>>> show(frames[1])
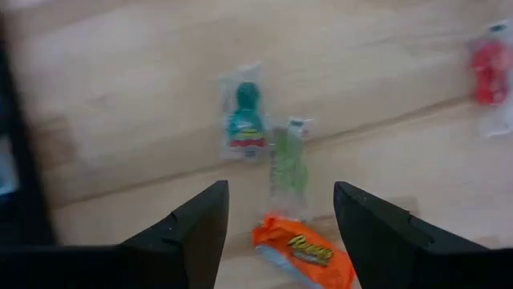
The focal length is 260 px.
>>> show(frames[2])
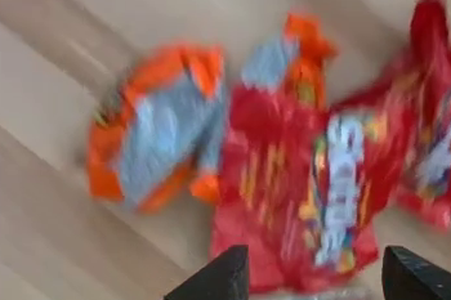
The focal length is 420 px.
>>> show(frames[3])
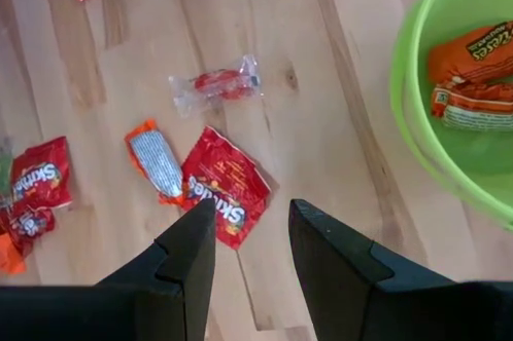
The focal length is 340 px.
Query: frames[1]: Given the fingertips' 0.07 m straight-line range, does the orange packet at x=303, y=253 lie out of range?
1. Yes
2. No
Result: 1
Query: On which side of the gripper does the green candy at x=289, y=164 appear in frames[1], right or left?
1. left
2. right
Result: 2
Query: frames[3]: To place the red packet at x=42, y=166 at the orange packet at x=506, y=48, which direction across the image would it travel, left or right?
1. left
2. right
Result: 2
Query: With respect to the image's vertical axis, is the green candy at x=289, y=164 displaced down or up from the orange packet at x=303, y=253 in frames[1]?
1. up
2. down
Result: 1
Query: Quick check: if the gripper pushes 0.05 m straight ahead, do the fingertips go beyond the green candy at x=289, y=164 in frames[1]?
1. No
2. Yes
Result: 1
